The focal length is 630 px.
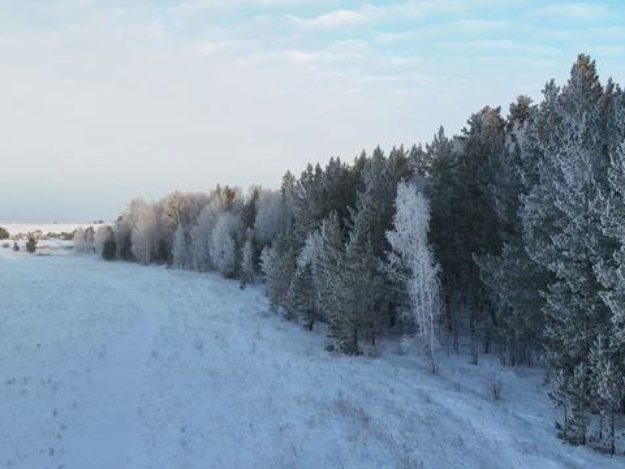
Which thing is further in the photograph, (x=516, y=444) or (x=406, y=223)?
(x=406, y=223)

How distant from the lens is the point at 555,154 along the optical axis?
2954cm

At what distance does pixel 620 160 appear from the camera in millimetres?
24238

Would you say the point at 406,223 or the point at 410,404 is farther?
the point at 406,223

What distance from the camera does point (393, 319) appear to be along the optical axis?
48548mm

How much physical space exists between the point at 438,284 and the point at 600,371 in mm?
15855

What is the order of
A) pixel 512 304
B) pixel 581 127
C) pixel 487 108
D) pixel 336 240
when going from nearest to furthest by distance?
pixel 581 127
pixel 512 304
pixel 336 240
pixel 487 108

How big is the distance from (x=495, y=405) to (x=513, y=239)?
32.9 feet

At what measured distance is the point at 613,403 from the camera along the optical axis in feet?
77.6

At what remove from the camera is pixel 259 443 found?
73.3 feet

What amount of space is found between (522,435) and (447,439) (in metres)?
3.16

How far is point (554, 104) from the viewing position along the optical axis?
30.2m

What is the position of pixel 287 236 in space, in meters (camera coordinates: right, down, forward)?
(-2.31, 0.18, 57.57)

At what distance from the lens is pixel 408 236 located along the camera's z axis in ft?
124

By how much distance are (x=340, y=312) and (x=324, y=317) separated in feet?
32.7

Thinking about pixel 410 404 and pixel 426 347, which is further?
pixel 426 347

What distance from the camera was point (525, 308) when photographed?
3269 centimetres

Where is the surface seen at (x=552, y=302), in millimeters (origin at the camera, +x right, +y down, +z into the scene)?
(10236, 2910, 26742)

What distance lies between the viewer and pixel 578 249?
2672cm

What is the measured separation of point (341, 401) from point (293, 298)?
70.0ft

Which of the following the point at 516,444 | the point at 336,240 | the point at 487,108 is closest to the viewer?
the point at 516,444

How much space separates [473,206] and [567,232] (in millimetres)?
14520

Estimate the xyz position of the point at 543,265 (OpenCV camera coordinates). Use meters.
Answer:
(11.45, 1.51, 31.10)
